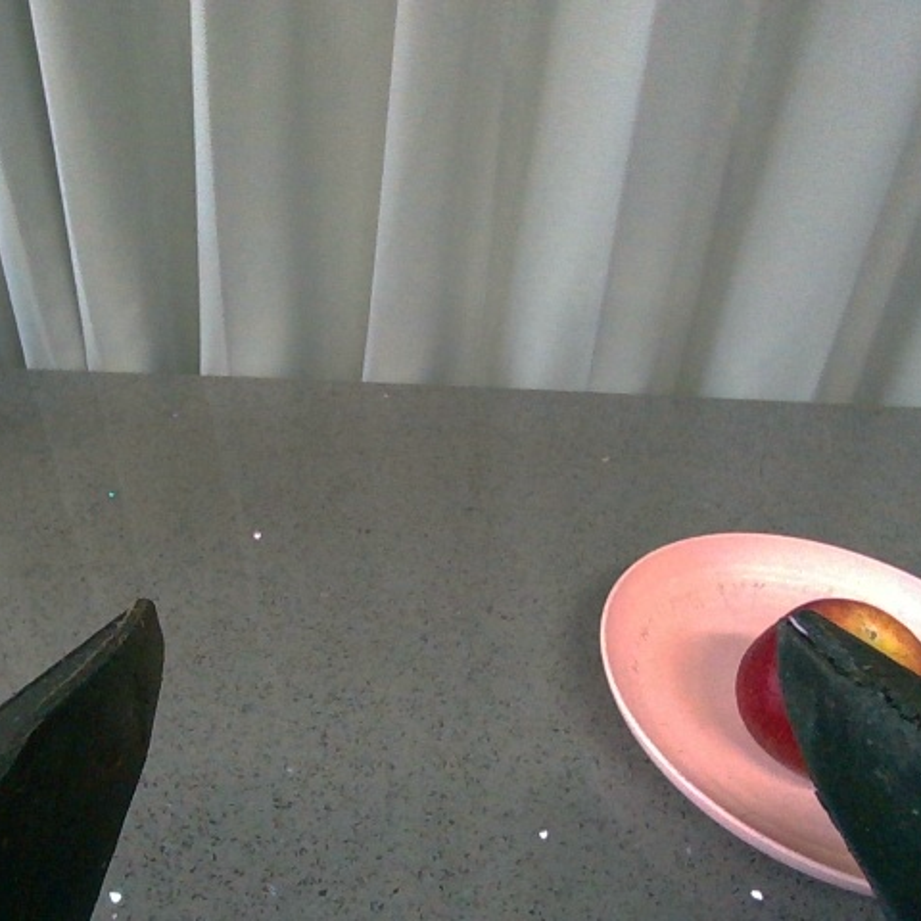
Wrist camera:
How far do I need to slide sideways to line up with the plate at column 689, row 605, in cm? 17.0 right
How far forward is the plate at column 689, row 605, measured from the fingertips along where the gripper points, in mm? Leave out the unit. 278
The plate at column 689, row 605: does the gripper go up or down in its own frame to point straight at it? down
